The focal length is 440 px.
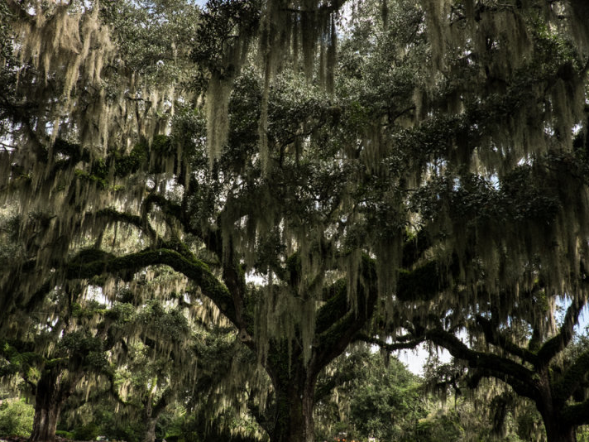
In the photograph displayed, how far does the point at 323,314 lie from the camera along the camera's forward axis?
29.7ft

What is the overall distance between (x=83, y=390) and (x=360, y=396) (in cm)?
1105

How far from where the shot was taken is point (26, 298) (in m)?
10.5

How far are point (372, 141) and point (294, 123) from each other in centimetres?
137

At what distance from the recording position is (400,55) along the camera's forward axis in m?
7.97

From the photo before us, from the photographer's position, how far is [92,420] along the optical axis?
24.9 metres

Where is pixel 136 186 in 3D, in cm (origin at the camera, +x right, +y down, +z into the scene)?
(-345, -75, 961)

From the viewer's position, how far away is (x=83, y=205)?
30.8 feet

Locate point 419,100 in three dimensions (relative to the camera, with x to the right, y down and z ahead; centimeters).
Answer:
(198, -192, 703)

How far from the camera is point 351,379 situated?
14.7 meters

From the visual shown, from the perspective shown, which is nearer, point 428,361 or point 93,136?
point 93,136

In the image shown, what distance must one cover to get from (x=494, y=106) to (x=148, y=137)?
20.2ft

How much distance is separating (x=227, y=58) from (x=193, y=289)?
9537 millimetres

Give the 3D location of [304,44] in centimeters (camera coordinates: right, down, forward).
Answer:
(13, -227, 566)

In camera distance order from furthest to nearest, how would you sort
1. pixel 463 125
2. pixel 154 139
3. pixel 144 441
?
pixel 144 441 > pixel 154 139 > pixel 463 125

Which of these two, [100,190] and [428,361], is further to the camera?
[428,361]

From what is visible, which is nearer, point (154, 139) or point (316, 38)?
point (316, 38)

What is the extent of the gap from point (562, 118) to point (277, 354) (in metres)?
6.73

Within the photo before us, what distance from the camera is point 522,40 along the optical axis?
19.6 feet

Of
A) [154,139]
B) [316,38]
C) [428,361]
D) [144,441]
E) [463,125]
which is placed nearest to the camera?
[316,38]

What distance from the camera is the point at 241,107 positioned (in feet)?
24.3

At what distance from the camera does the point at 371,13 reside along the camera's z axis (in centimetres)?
921

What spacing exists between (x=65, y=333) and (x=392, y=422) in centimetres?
1204
